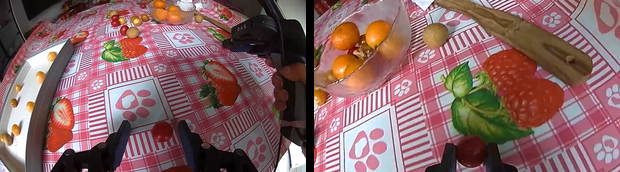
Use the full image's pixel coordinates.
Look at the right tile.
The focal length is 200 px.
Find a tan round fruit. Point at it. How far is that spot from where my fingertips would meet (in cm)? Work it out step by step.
Where the fingertips would meet: pixel (471, 154), depth ≈ 12.9 cm
Tan round fruit: pixel (435, 34), depth ≈ 18.2 cm
Ahead = object depth - fingertip depth = 18.2 - 12.9 = 5.3 cm
Right of the fingertips ≈ -3.4 cm
Down from the fingertips ≈ -9.8 cm
Distance = sqrt(ahead^2 + right^2 + down^2) = sqrt(5.3^2 + (-3.4)^2 + (-9.8)^2) = 11.6 cm
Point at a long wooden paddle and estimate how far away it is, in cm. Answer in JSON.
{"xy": [507, 30], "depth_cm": 17.0}
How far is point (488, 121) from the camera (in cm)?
14.2
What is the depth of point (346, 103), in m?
0.20
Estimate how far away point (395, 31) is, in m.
0.16
